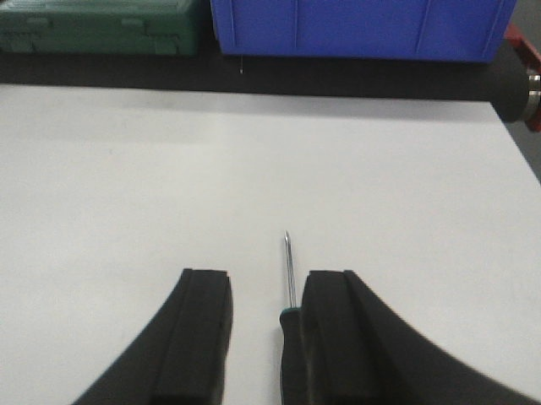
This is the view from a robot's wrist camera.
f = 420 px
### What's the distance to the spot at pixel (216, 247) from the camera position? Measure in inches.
Roughly 16.9 inches.

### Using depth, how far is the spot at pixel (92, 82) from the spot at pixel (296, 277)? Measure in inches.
Roughly 20.1 inches.

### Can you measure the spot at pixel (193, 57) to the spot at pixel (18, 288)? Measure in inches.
Roughly 17.7 inches.

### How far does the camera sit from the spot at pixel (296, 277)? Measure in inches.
Roughly 15.8 inches.

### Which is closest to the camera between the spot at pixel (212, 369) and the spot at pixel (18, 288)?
The spot at pixel (212, 369).

